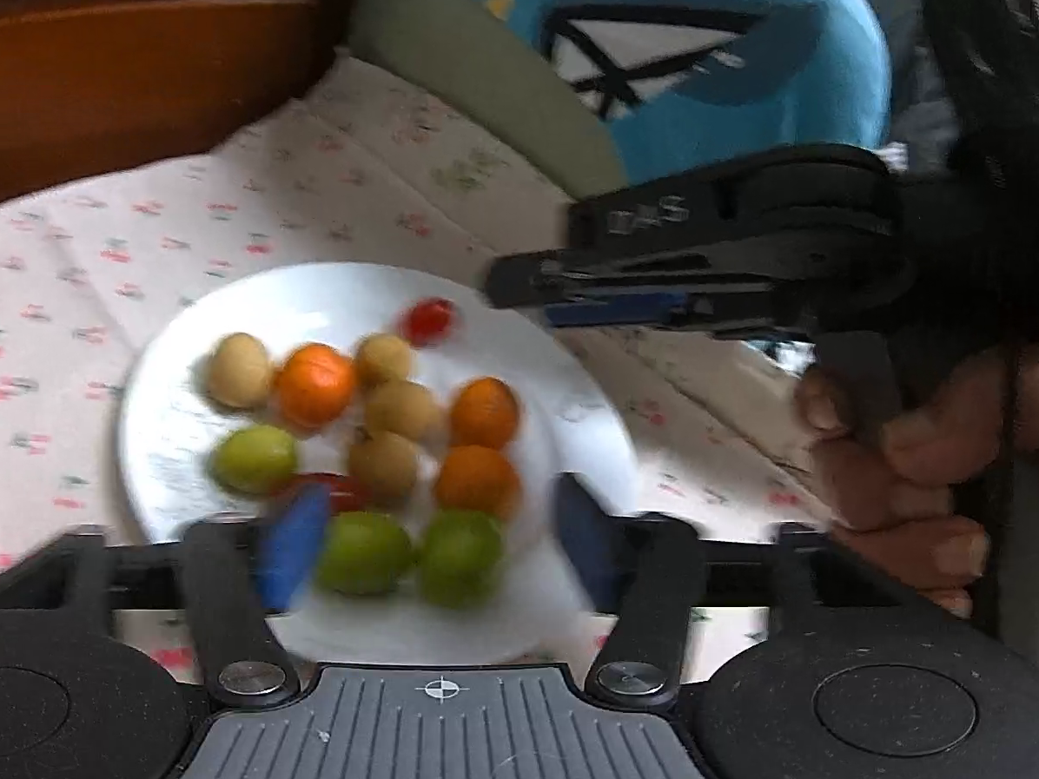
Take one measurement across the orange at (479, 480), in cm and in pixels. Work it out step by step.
True size ~ 3.1 cm
Edges: (438, 472), (521, 488)
Size in the image = sqrt((521 - 438)**2 + (488 - 472)**2) = 85 px
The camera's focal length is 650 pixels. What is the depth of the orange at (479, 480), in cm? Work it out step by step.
Depth = focal length * true size / size in the image = 650 * 3.1 / 85 = 23.7 cm
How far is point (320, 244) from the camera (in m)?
0.35
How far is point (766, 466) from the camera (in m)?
0.27
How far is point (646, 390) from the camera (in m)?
0.29
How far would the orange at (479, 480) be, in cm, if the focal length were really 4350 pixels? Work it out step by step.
Depth = focal length * true size / size in the image = 4350 * 3.1 / 85 = 158.6 cm
